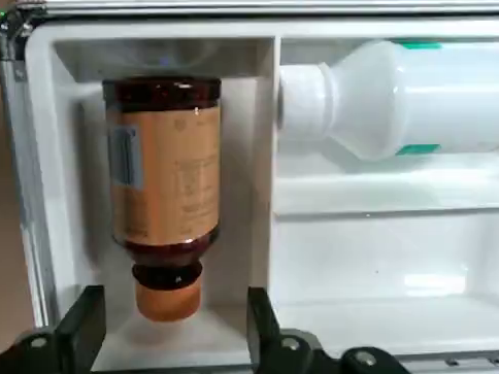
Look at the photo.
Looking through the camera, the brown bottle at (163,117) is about 13.4 centimeters away.
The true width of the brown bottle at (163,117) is 4.0 centimeters.
